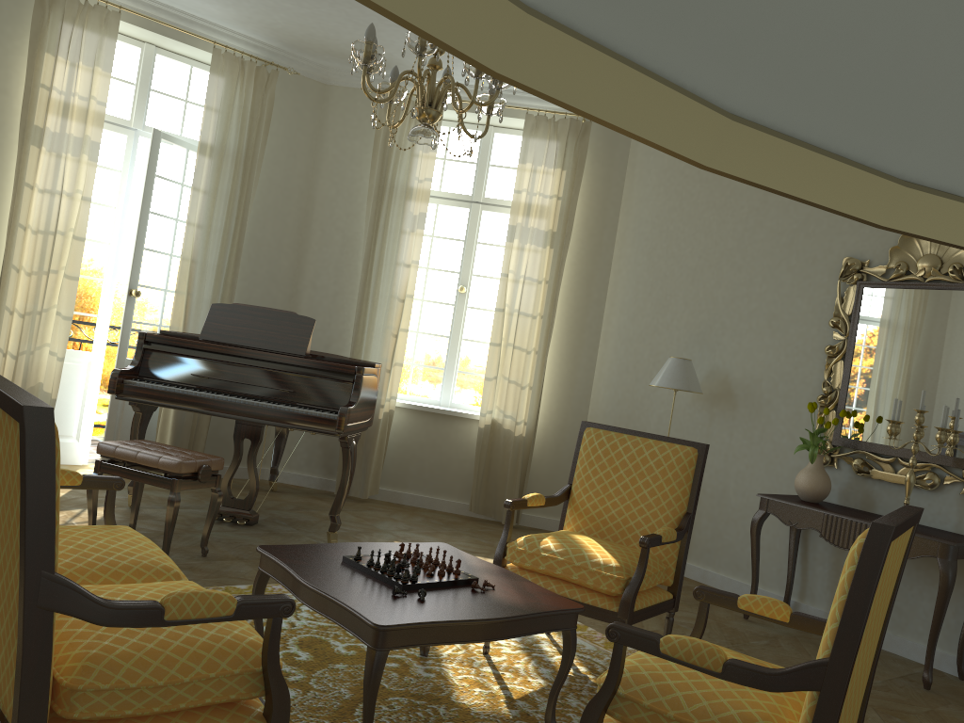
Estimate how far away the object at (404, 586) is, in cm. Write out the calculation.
Endpoints: (341, 561), (476, 580)
Real size ≈ 50.2 cm
Size in pixels = √((476 − 341)² + (580 − 561)²) = 136 px
Focal length ≈ 830 px
Distance from the camera = focal length × real size ÷ size in pixels = 830 × 50.2 ÷ 136 = 306.4 cm
